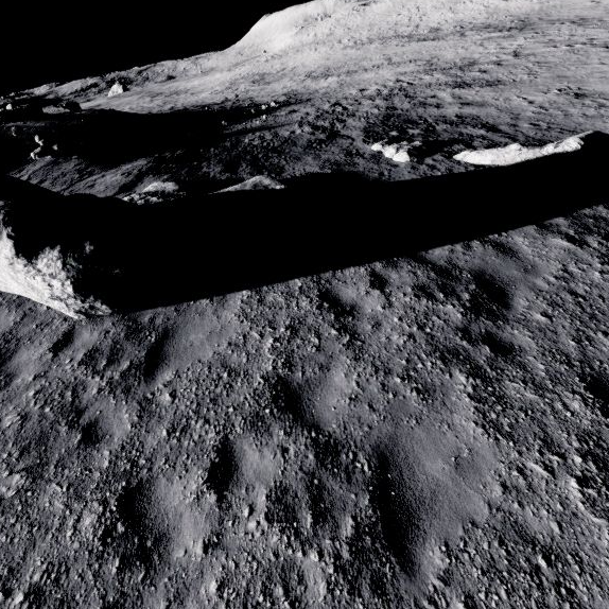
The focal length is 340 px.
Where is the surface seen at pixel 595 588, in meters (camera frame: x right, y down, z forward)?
(2.50, 2.42, 2.95)

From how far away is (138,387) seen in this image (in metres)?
5.23

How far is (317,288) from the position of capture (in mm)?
6562

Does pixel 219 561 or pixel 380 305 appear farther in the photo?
pixel 380 305

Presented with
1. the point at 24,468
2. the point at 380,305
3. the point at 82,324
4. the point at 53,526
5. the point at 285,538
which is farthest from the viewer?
the point at 82,324

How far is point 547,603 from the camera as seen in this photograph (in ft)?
9.61

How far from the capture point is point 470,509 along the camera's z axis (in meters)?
3.49

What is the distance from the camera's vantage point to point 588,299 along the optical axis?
17.9ft

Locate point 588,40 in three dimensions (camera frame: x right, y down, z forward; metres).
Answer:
(20.64, -19.18, 23.50)

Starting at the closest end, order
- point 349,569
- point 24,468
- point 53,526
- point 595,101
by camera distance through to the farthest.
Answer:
point 349,569, point 53,526, point 24,468, point 595,101

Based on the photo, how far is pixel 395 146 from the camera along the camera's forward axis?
12.3m

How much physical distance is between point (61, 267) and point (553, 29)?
42.9m

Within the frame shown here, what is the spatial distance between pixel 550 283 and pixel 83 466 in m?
7.60

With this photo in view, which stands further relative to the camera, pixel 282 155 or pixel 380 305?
pixel 282 155

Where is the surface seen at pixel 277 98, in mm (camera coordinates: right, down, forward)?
(-2458, -19104, 30667)

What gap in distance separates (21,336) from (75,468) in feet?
11.5

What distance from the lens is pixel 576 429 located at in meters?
3.94

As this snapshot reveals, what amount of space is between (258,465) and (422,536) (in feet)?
6.19

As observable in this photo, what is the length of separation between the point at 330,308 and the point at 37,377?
4.92 meters

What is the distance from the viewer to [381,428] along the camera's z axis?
426 cm

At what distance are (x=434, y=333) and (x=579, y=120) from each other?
13.7 m

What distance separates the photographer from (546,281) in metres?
5.90
